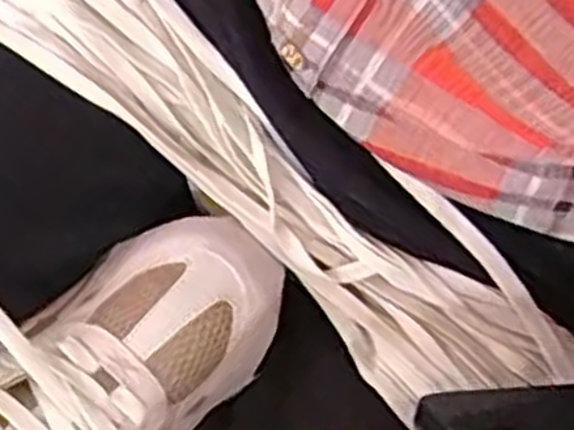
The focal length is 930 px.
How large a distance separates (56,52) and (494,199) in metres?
0.190

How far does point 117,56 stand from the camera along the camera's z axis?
1.305 feet

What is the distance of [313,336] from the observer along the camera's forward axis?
0.415 m

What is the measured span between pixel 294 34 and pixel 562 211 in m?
0.122

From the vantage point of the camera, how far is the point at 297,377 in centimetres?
41.0

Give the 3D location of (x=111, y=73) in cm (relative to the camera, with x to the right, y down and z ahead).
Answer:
(-7.5, -6.0, 39.9)

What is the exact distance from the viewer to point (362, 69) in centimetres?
33.6

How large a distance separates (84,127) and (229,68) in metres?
0.070

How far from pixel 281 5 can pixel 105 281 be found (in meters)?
0.143

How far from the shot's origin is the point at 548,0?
21.4cm

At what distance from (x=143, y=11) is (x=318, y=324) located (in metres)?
0.155

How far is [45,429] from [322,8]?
18.5 cm

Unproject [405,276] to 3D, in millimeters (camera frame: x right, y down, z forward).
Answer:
(49, 26, 394)

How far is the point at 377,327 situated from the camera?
40.1 centimetres

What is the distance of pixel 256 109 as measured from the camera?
1.303ft

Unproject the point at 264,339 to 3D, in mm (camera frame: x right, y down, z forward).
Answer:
(-10, 54, 405)

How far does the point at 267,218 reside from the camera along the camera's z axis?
404mm

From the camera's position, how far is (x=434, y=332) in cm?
40.3
